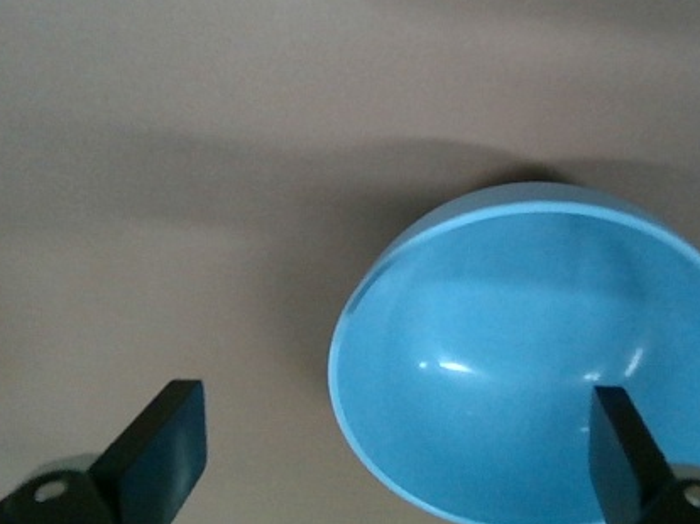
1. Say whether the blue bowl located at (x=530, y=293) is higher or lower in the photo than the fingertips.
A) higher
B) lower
A
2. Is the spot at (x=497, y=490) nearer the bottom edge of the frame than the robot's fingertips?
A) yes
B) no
A
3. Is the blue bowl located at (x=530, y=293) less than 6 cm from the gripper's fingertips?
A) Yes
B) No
B
